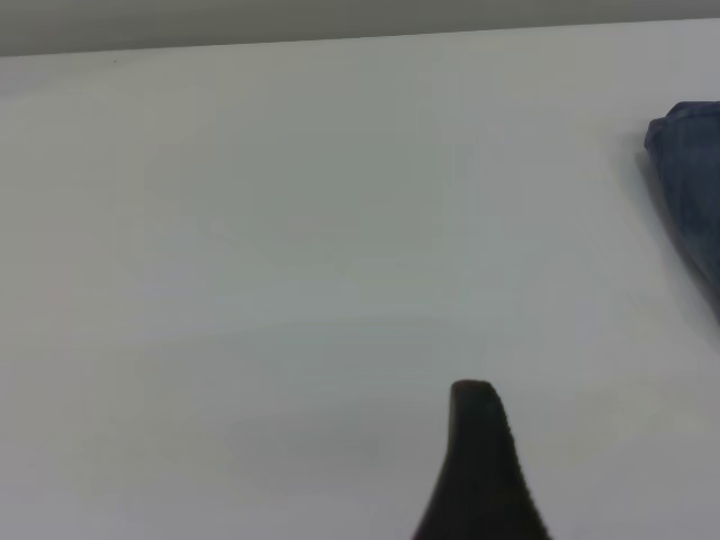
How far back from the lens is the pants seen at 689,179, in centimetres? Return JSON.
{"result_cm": 55.7}
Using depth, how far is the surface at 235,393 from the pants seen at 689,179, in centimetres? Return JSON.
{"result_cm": 39.1}
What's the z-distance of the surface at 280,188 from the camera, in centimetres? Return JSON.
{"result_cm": 58.8}
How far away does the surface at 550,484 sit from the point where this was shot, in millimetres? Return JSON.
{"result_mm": 435}
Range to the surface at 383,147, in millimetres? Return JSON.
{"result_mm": 615}
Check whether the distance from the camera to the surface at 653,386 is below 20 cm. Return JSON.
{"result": false}
